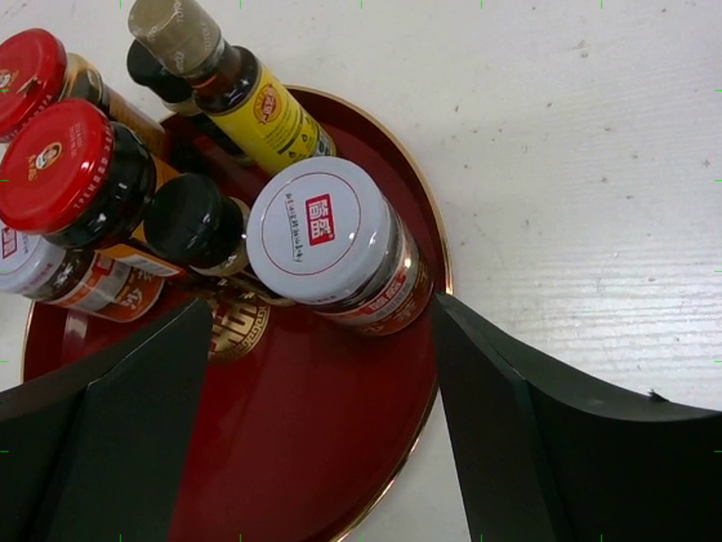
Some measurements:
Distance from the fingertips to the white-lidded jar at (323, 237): 56mm.
